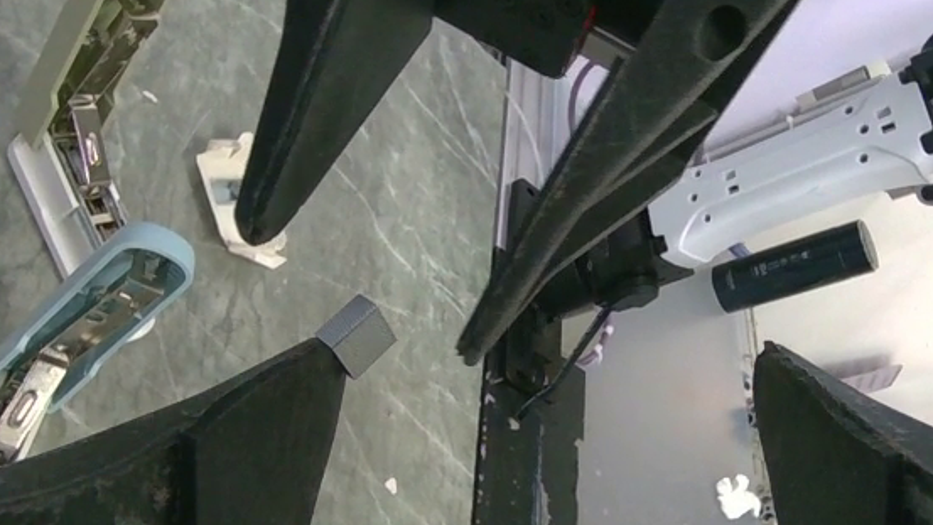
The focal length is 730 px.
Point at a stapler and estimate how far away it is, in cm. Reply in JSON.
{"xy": [130, 279], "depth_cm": 26.0}
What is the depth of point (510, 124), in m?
0.695
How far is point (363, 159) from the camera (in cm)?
52.0
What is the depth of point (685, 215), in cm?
52.1
